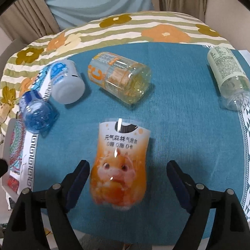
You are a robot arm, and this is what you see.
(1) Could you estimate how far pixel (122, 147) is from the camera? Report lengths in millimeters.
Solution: 106 millimeters
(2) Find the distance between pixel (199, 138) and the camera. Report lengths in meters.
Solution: 0.139 meters
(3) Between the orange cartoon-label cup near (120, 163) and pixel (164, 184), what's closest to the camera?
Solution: the orange cartoon-label cup near (120, 163)
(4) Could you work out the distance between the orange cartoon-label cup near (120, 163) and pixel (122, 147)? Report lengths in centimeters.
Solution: 1.5 centimeters
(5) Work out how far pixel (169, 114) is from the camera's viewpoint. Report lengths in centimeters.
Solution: 16.0 centimeters
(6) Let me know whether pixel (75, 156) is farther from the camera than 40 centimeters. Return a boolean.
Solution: false
